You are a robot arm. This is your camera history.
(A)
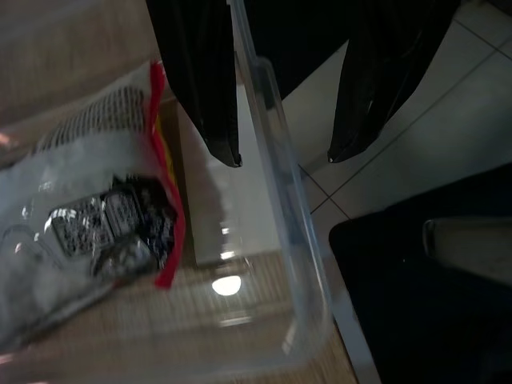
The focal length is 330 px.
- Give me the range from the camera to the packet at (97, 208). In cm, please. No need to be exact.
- 11 cm
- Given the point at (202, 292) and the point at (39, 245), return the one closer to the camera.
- the point at (39, 245)
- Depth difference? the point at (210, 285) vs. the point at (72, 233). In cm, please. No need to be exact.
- 3 cm
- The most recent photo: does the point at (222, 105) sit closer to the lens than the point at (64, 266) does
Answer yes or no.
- yes
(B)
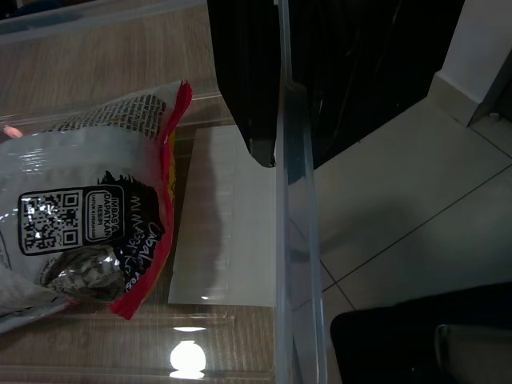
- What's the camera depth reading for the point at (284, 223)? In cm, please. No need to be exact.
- 7 cm
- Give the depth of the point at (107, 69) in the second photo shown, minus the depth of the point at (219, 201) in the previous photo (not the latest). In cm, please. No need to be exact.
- 13 cm
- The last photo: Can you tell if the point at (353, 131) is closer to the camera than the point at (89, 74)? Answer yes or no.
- yes
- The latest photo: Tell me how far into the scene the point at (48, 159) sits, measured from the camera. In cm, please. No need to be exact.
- 14 cm
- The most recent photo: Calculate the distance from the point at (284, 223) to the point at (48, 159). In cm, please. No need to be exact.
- 12 cm
